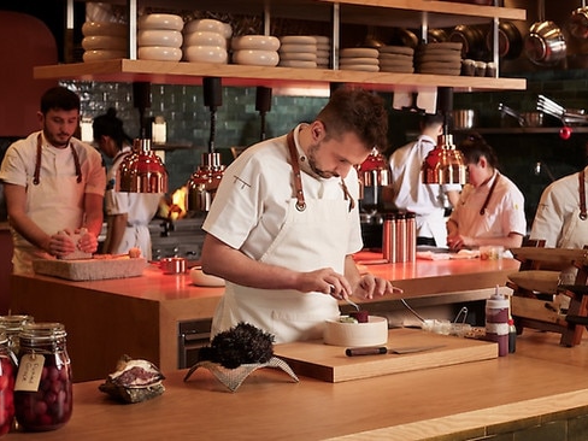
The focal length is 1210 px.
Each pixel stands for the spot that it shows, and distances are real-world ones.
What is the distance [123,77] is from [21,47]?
2941 mm

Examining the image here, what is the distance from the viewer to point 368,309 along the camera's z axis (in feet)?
19.4

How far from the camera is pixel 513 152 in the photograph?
35.3ft

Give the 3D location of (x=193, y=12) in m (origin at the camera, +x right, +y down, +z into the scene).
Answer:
(-0.81, -1.68, 9.82)

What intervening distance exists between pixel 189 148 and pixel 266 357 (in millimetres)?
7107

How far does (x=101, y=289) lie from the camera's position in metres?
5.66

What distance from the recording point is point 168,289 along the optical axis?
18.6 ft

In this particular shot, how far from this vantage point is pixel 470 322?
260 inches

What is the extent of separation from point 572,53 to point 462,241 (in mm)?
2775

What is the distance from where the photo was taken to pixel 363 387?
3531 mm

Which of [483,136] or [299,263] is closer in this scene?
[299,263]

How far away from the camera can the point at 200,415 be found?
10.3 ft

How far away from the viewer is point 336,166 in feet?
13.9

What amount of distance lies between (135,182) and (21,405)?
115 inches

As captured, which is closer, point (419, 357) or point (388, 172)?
point (419, 357)

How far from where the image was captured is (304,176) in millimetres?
4391

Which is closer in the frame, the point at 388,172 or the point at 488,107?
the point at 388,172

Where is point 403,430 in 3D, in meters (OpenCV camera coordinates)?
(0.28, 0.53, 3.07)

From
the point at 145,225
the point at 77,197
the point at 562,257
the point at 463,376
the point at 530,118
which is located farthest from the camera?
the point at 530,118

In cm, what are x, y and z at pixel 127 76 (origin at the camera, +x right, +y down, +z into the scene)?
(-80, -69, 578)

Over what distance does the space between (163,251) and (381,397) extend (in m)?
6.12

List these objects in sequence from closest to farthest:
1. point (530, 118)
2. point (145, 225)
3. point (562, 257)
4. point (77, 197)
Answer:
point (562, 257)
point (77, 197)
point (145, 225)
point (530, 118)

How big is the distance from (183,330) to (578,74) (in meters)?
5.75
